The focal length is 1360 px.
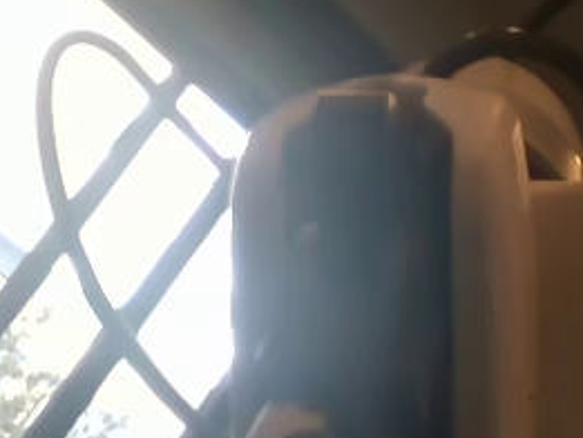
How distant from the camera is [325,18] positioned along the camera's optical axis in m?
2.558

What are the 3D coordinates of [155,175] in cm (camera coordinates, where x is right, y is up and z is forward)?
(-27.7, 8.9, 281.1)

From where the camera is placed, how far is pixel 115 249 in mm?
2795

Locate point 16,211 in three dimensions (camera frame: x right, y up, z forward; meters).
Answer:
(-0.549, 0.015, 2.789)

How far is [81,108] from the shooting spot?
275.4 cm

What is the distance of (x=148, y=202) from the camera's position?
280.9 cm

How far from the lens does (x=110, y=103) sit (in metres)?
2.768

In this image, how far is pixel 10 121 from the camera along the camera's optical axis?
2731 mm

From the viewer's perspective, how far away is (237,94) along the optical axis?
2.605 m

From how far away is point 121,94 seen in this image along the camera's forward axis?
2773 millimetres

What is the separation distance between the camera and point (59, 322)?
2807 millimetres
